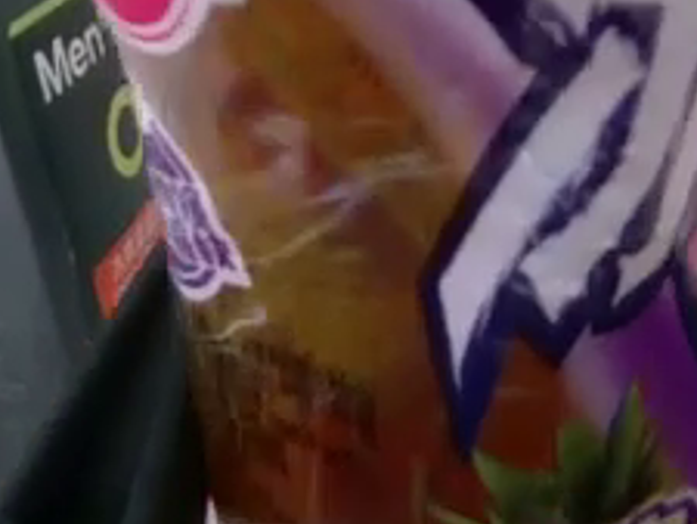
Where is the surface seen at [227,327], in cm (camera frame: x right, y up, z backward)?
(-0.9, -0.5, -7.6)

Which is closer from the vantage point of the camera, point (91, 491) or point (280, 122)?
point (280, 122)

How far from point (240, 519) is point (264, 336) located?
24 mm

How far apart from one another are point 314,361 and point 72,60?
98 mm

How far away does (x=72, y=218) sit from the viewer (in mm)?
158

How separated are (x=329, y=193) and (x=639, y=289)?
0.02 metres

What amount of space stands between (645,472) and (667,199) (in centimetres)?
2.4

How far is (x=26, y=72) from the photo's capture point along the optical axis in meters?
0.14

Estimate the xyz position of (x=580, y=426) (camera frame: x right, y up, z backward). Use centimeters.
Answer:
(1.7, -1.2, -7.1)

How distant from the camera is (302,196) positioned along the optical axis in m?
0.07

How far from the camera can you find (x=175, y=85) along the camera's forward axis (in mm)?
64

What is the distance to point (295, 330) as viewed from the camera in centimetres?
7.2

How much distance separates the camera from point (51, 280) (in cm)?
15.6

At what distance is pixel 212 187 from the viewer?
0.221 feet

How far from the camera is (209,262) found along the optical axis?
0.238ft

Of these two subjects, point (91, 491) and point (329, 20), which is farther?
point (91, 491)

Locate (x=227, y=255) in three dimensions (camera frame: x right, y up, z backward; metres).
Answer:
(-0.008, 0.000, -0.071)

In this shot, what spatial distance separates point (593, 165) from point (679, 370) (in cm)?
1.9

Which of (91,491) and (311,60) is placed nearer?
(311,60)

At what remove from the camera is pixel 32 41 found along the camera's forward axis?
145 millimetres
